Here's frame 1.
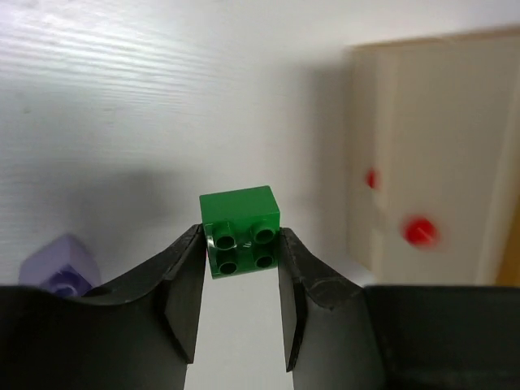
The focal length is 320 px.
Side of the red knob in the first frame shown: right.
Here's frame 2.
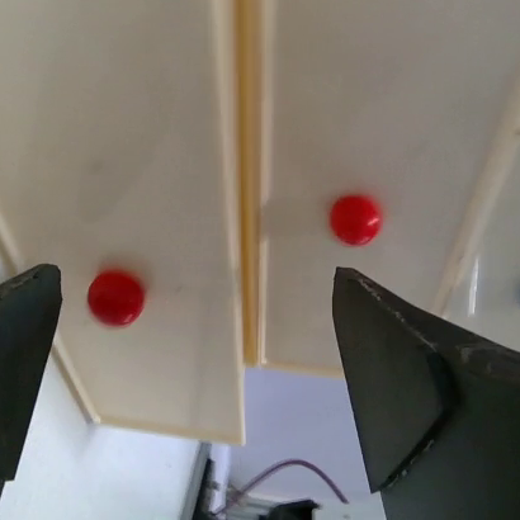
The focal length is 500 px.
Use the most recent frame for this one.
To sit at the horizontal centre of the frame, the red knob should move right.
